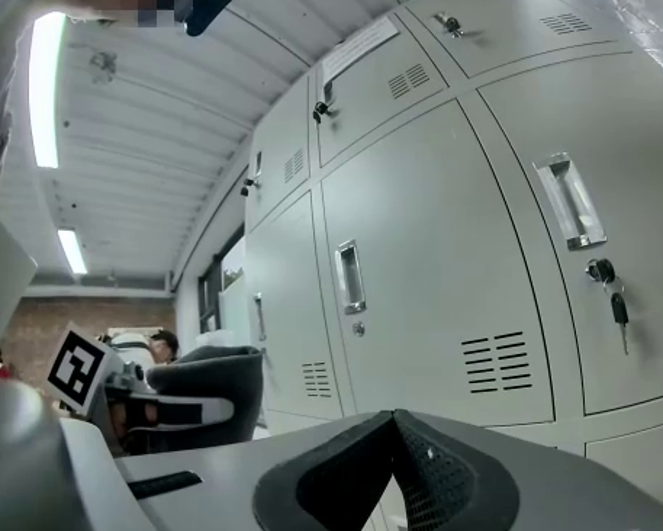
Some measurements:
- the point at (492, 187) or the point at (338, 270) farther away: The point at (338, 270).
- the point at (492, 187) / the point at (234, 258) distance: 310.2 centimetres.
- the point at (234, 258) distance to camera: 293.7 centimetres.
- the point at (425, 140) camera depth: 26.8 centimetres.
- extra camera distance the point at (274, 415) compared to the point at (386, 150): 12.2 centimetres.
